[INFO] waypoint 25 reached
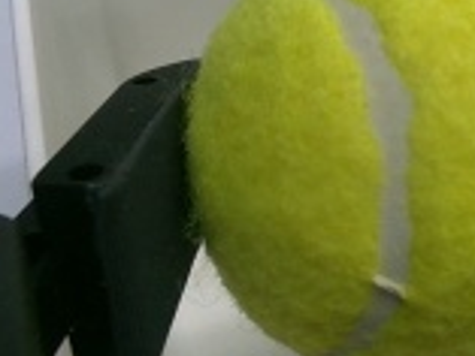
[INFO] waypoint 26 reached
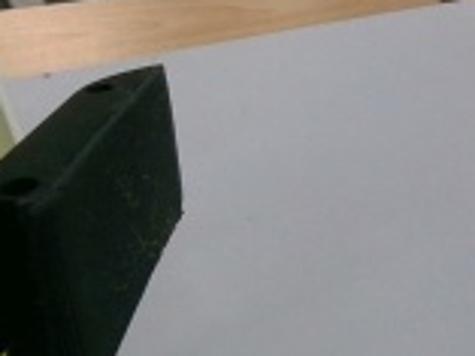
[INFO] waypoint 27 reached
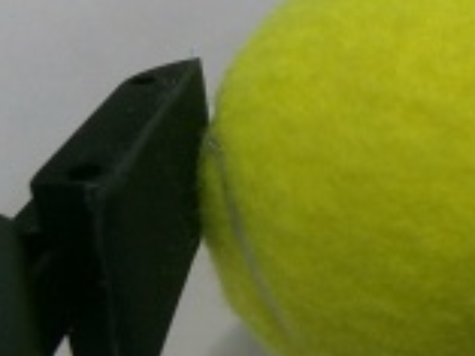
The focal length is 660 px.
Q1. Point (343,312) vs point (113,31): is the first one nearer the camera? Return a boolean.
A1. True

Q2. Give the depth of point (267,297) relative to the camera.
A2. 91 mm

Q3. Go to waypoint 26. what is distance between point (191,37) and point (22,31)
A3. 104 mm

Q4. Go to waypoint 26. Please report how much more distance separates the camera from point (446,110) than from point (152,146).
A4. 297 mm

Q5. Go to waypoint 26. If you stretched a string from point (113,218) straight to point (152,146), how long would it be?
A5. 15 mm

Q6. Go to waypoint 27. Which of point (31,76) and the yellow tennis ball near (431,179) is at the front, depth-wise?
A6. The yellow tennis ball near (431,179)

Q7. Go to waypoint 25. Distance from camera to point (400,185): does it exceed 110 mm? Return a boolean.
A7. False

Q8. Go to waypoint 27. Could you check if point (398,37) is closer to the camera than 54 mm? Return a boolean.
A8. False

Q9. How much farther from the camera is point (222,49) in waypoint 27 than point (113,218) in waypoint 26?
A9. 94 mm

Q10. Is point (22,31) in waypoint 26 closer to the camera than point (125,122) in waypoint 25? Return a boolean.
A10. False

